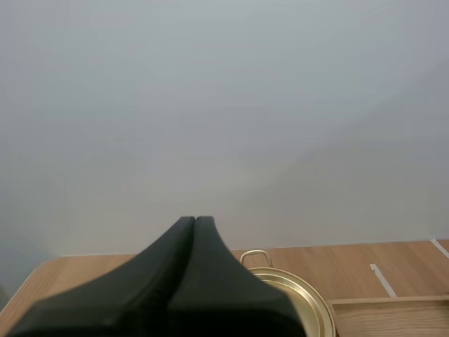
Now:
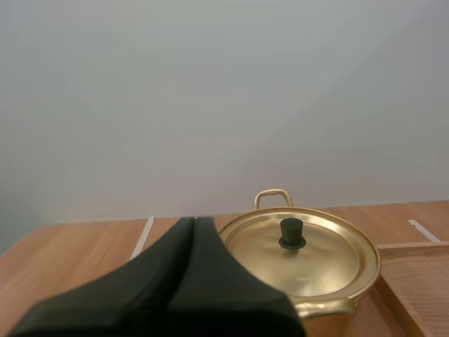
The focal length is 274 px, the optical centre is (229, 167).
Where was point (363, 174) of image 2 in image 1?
[336, 221]
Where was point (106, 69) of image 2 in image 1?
[106, 132]
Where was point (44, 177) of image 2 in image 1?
[49, 219]
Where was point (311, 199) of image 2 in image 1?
[290, 240]
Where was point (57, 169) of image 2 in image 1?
[60, 212]
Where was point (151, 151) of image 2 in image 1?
[148, 200]
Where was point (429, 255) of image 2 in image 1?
[379, 309]
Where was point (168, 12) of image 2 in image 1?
[164, 86]
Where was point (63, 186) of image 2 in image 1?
[67, 226]
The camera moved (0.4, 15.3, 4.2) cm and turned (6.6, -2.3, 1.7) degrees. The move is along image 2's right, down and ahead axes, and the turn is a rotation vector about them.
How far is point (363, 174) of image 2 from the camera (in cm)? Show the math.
Match in image 1: (336, 221)
Lens distortion: small
Without the rotation = (336, 221) rotated by (-6.6, 2.3, -1.7) degrees = (354, 252)
Parallax in y = 252 − 174 = 78 px
Pixels from centre = 252 − 167 = 85 px
Depth = (focal length × move down − pixels from centre × move ahead) ÷ parallax = (274 × 15.3 − 85 × 4.2) ÷ 78 = (4192.2 − 357) ÷ 78 = 3835.2 ÷ 78 = 49.2 cm
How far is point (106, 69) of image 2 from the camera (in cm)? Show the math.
Match in image 1: (106, 132)
Lens distortion: small
Without the rotation = (106, 132) rotated by (-6.6, 2.3, -1.7) degrees = (119, 167)
Parallax in y = 167 − 69 = 98 px
Pixels from centre = 167 − 167 = 0 px
Depth = (focal length × move down − pixels from centre × move ahead) ÷ parallax = (274 × 15.3 − 0 × 4.2) ÷ 98 = (4192.2 − 0) ÷ 98 = 4192.2 ÷ 98 = 42.8 cm
